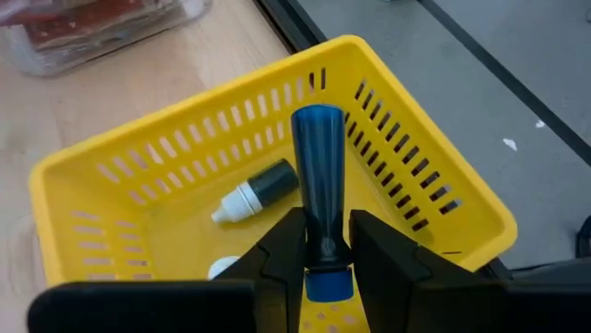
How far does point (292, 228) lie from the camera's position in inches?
3.37

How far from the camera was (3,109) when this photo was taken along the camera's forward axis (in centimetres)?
19.3

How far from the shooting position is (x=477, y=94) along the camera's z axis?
3.657ft

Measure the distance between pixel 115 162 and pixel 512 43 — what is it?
1.603 meters

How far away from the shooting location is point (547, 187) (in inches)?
37.82

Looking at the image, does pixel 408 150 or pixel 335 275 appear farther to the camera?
pixel 408 150

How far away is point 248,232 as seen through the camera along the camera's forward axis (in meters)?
0.156

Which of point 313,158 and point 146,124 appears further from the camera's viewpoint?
point 146,124

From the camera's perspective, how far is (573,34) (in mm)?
1297

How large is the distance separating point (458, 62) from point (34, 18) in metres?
1.322

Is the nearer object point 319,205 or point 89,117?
point 319,205

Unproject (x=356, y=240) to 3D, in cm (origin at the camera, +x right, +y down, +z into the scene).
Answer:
(1.8, 2.2, 9.1)

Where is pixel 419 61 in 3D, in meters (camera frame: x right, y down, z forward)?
(0.485, -0.421, 1.177)

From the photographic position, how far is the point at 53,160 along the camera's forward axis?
11.2cm

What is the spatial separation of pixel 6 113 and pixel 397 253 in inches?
9.87

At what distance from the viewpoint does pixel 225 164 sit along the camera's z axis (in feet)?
0.533

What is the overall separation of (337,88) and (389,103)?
33 millimetres

